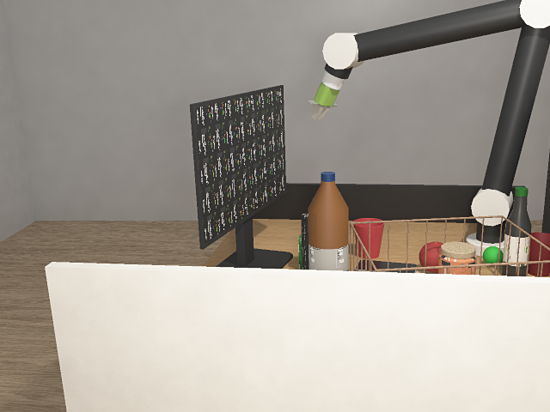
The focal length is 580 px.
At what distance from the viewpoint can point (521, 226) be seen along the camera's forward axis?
1.379m

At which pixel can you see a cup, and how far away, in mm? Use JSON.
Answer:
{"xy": [545, 254], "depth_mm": 1411}

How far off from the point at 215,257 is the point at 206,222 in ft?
1.189

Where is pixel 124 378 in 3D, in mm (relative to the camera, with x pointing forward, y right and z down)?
(908, -231, 266)

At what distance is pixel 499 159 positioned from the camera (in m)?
1.515

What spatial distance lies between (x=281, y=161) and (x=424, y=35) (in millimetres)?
530

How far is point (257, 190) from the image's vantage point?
1.563 metres

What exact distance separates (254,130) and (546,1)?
77.5 centimetres

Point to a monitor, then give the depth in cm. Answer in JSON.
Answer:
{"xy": [239, 170], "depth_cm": 145.0}

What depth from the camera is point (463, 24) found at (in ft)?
4.806

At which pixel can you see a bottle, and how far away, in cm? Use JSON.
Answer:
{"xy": [328, 227], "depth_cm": 122.0}

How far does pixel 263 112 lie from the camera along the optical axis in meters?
1.562

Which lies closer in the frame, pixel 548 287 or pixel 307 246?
pixel 548 287

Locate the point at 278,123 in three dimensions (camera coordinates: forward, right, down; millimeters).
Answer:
(1664, 9, -236)

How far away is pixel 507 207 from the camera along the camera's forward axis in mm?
1521

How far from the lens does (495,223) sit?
154.7 centimetres

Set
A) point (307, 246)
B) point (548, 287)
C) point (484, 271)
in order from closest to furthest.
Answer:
point (548, 287) < point (307, 246) < point (484, 271)

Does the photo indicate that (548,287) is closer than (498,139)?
Yes

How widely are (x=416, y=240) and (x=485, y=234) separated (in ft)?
0.706

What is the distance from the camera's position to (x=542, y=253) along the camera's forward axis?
1.412 m
